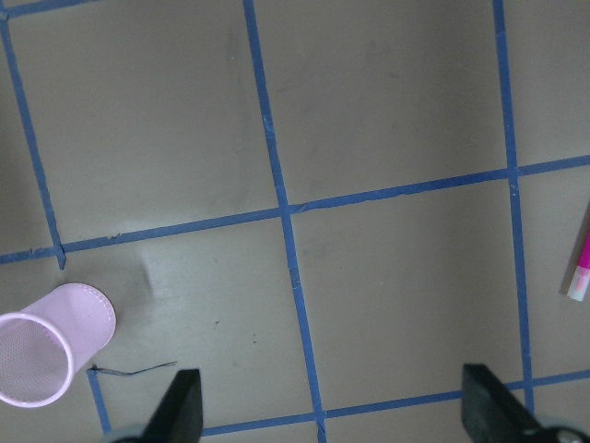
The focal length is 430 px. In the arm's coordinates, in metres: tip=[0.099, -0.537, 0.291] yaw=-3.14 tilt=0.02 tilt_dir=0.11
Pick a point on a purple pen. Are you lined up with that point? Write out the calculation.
Purple pen: at (576, 288)
Spot straight below the gripper: (314, 244)
Gap right in the picture ≈ 0.281 m
Gap up in the picture ≈ -0.053 m
Picture right, in the arm's axes = (cos(yaw), sin(yaw)) = (cos(-3.14), sin(-3.14)) = (-1.000, -0.002)
Picture up, in the arm's axes = (-sin(yaw), cos(yaw)) = (0.002, -1.000)
Move = gap right × picture right + gap up × picture up = 0.281 × (-1.000, -0.002) + (-0.053) × (0.002, -1.000) = (-0.281, 0.052) m
Target = tip + move = (0.099, -0.537) + (-0.281, 0.052) = (-0.182, -0.485) m
Length of the move = √((-0.281)² + 0.052²) = 0.286 m
Lined up (within 0.02 m)? 0.286 ≥ 0.02, so no
